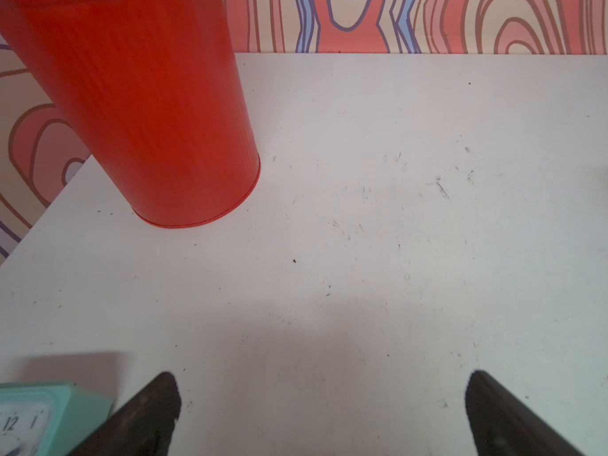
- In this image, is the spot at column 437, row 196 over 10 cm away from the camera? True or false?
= true
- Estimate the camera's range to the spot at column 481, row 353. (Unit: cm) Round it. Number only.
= 15
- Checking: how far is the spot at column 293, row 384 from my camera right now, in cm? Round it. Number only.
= 16
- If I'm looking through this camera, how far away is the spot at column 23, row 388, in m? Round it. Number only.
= 0.14
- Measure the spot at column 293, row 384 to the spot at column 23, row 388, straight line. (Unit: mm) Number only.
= 121
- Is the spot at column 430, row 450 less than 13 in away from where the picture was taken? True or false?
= true
